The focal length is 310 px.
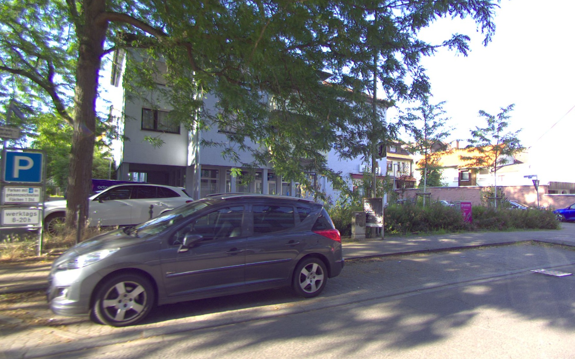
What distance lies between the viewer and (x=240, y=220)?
4.46 metres

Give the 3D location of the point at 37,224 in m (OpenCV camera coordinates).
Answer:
(-5.17, 0.89, 6.58)

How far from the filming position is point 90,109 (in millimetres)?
8249

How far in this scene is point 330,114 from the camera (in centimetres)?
608

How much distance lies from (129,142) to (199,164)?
4.13 meters

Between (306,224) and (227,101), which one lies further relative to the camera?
(306,224)

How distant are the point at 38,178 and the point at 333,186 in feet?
21.8

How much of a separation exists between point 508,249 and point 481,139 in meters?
9.71

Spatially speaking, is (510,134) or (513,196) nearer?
(510,134)

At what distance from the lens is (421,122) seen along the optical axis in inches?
586

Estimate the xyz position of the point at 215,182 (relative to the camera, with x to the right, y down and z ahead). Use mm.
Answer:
(-5172, 188, 22659)

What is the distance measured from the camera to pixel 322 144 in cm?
468

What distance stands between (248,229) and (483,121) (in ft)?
63.1

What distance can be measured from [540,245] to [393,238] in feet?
15.5

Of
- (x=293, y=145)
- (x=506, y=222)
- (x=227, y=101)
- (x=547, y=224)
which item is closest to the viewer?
(x=227, y=101)

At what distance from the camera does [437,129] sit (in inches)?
580

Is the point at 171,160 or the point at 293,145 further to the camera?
the point at 171,160

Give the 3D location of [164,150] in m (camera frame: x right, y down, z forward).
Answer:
(-7.40, -1.64, 19.04)

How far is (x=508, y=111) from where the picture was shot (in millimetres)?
17462

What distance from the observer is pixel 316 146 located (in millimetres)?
4629

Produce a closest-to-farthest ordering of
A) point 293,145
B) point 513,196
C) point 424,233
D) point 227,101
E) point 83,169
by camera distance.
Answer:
point 227,101
point 293,145
point 83,169
point 424,233
point 513,196

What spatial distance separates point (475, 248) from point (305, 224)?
6.85 metres

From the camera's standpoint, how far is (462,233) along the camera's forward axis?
11.4 meters
